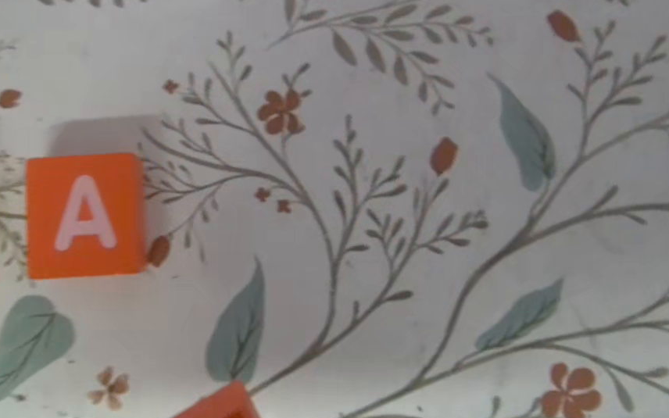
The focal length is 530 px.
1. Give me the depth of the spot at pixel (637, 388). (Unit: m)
Roughly 0.167 meters from the viewpoint.
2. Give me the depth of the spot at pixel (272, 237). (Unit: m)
Roughly 0.150 meters from the viewpoint.
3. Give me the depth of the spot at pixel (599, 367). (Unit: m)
Roughly 0.166 meters from the viewpoint.
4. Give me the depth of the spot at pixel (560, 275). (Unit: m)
Roughly 0.166 meters from the viewpoint.
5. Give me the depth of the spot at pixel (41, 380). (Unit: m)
Roughly 0.134 meters from the viewpoint.
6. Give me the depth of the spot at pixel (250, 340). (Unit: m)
Roughly 0.147 meters from the viewpoint.
